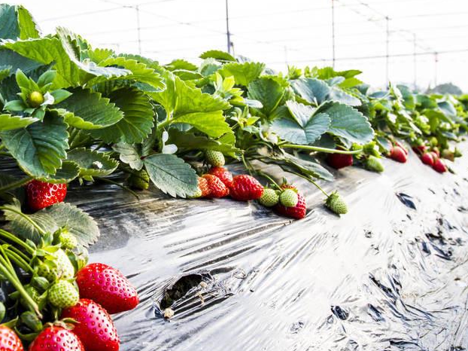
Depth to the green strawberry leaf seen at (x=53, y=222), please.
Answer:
50 centimeters
